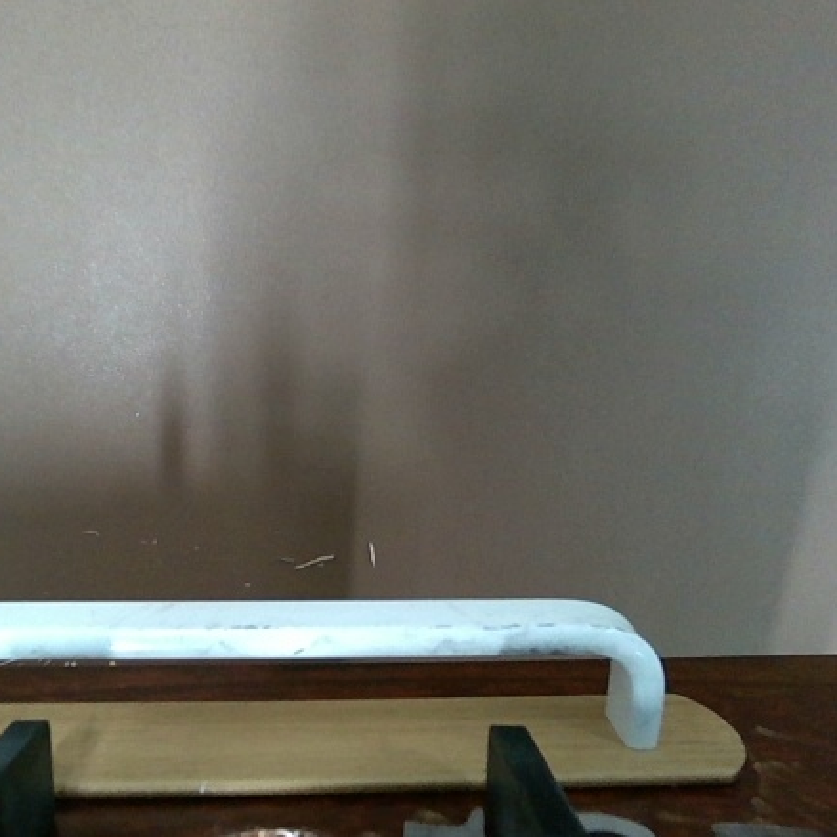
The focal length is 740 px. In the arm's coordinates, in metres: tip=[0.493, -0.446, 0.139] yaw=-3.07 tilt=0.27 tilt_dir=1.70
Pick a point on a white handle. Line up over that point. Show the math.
White handle: pixel (272, 631)
Where the gripper would land: (269, 744)
Gap right in the image ≈ 0.002 m
Gap up in the image ≈ 0.029 m
Image right, in the arm's axes = (cos(yaw), sin(yaw)) = (cos(-3.07), sin(-3.07)) = (-0.997, -0.072)
Image up, in the arm's axes = (-sin(yaw), cos(yaw)) = (0.072, -0.997)
Move = gap right × image right + gap up × image up = 0.002 × (-0.997, -0.072) + 0.029 × (0.072, -0.997) = (0.000, -0.029) m
Goal = tip + move = (0.493, -0.446) + (0.000, -0.029) = (0.493, -0.475) m
Length of the move = √(0.000² + (-0.029)²) = 0.029 m
Lined up before the move (within 0.02 m)? 0.029 ≥ 0.02, so no
